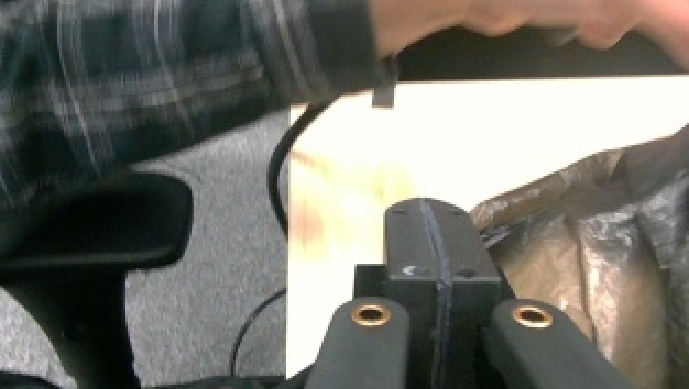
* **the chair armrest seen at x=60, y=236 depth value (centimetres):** 34
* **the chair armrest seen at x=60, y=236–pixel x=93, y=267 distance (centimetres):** 3
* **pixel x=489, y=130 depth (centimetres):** 41
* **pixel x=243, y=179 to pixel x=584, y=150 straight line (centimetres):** 106
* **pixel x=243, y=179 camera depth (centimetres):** 133
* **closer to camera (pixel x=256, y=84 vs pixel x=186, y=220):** pixel x=256, y=84
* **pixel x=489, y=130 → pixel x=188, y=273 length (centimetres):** 91
